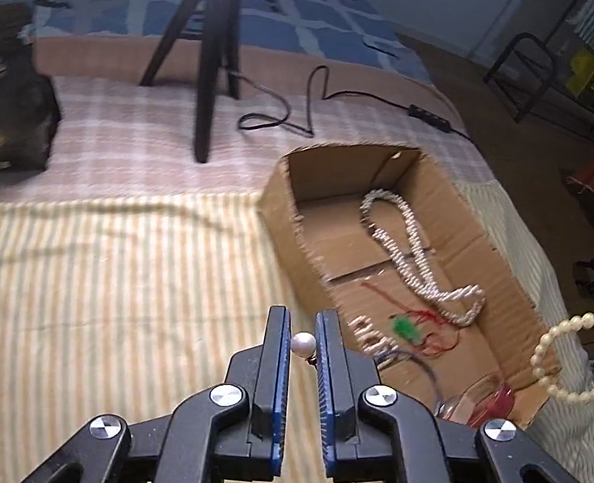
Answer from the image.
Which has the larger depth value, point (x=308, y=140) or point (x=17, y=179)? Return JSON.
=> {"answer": "point (x=308, y=140)"}
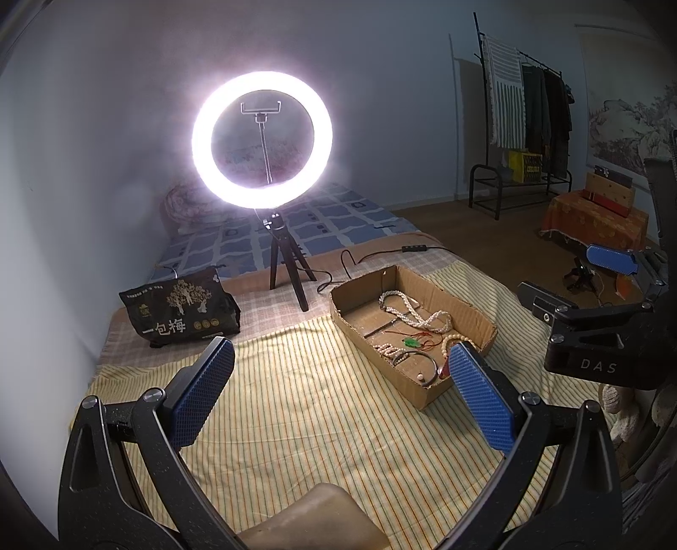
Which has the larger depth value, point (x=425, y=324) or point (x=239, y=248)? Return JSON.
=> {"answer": "point (x=239, y=248)"}
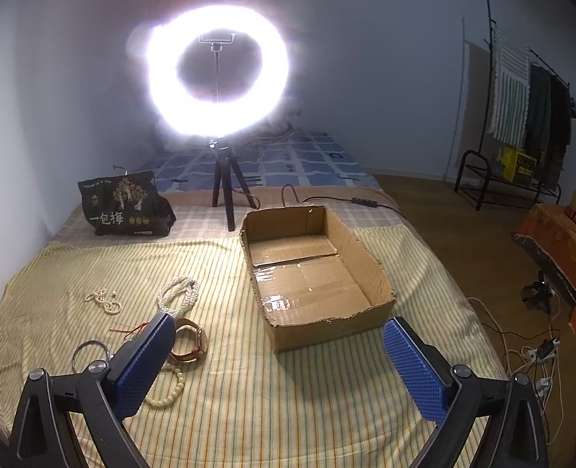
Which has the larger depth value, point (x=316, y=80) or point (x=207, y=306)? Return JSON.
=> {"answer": "point (x=316, y=80)"}
